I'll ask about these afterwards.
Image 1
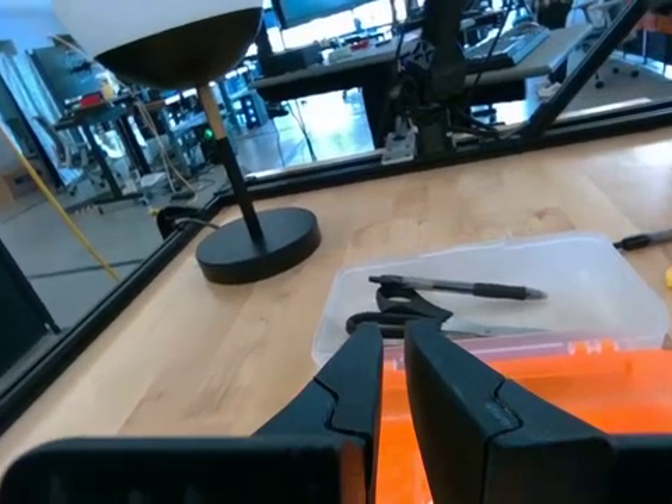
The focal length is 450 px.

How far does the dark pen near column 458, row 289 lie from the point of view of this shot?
0.368 m
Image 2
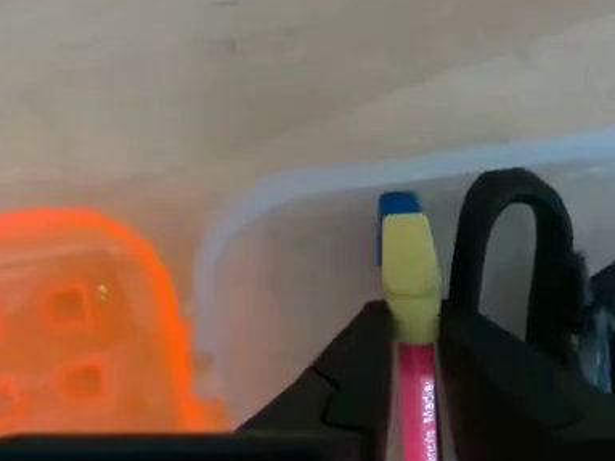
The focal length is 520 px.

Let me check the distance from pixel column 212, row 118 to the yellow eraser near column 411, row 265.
0.051 m
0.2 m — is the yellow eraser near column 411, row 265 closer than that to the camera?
yep
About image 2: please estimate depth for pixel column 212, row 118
0.109 m
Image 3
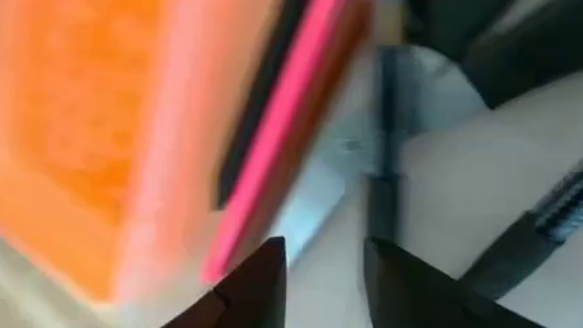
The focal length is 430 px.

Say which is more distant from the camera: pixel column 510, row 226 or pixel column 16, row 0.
pixel column 16, row 0
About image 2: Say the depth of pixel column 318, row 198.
0.113 m
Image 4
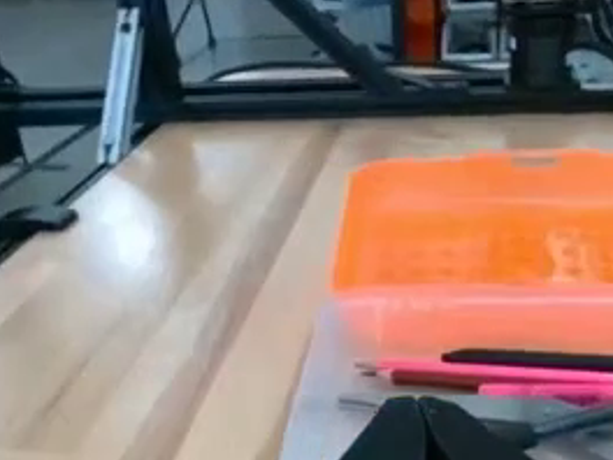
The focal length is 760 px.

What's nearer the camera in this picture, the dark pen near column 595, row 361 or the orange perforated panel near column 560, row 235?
the dark pen
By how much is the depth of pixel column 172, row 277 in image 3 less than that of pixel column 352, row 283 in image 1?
0.266 m
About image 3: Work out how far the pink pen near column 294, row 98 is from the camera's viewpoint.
0.128 m
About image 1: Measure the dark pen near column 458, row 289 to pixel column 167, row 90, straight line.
0.343 m
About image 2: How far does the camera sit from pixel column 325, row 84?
0.110 m
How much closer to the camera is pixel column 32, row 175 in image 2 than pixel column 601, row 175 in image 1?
0.417 m
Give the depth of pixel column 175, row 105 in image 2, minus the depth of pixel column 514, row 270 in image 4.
-0.298 m
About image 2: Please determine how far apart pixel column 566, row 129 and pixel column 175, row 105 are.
0.087 m
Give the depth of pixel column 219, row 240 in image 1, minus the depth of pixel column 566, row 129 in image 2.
0.462 m
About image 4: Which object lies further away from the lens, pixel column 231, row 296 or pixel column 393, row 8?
pixel column 393, row 8
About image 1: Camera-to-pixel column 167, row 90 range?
0.459 m
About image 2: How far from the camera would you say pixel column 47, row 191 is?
0.109 m
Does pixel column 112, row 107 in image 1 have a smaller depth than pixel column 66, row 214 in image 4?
nope
